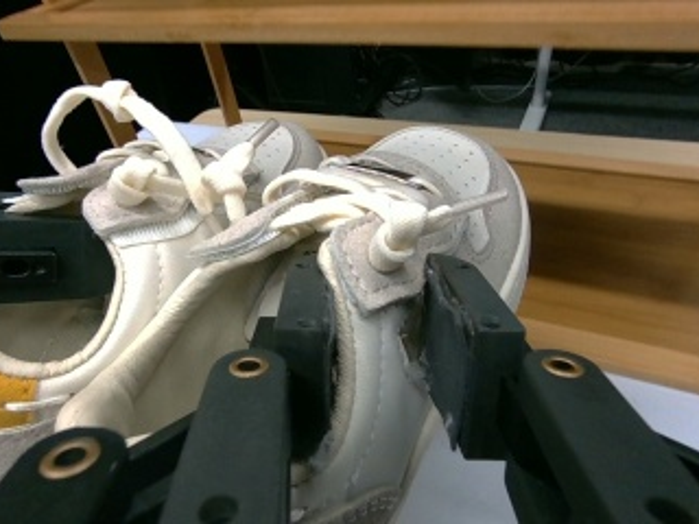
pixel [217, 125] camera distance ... 58.8 centimetres
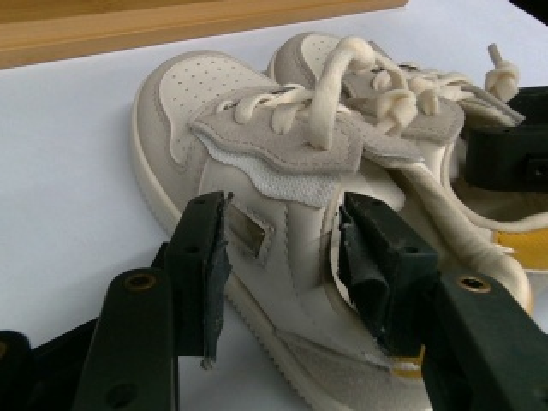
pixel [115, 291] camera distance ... 6.5 centimetres
